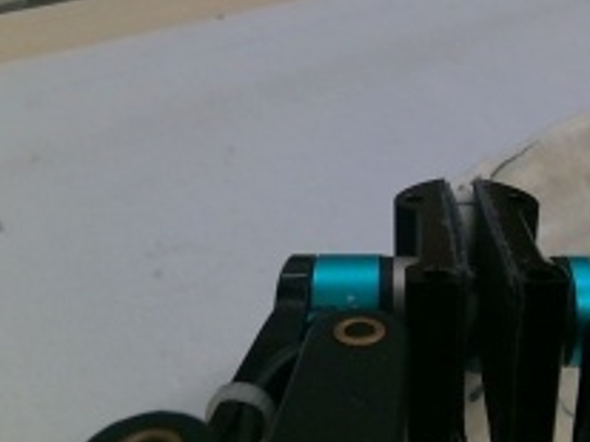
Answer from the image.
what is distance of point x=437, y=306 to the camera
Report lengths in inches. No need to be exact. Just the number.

3

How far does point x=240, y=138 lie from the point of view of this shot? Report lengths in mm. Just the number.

257

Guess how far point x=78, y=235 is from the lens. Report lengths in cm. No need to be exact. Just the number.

22

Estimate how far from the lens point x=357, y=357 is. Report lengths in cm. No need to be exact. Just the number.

7

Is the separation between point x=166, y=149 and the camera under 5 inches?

nope

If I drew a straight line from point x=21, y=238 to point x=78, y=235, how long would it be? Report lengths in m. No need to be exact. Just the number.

0.02

